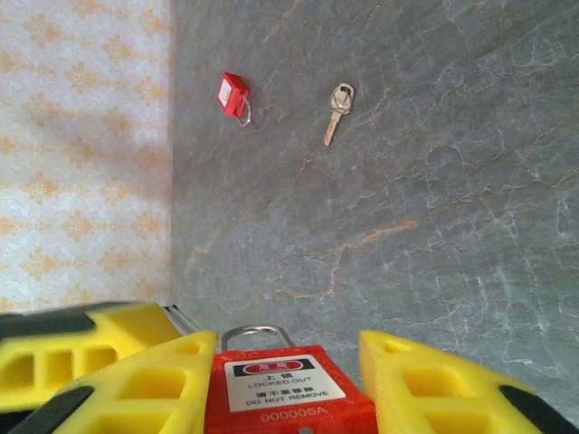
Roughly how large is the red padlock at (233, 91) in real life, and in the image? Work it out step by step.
Real size ≈ 5.3 cm
Opposite edges: (233, 74), (233, 117)
Apparent size = 117 - 74 = 43 px
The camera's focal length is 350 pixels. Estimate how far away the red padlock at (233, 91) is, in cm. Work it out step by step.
Depth = focal length × real size / apparent size = 350 × 5.3 / 43 = 43.1 cm
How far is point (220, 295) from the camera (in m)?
0.501
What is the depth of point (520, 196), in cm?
18.2
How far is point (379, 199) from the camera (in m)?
0.260
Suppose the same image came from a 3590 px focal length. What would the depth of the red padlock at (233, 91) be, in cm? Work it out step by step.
Depth = focal length × real size / apparent size = 3590 × 5.3 / 43 = 442.5 cm
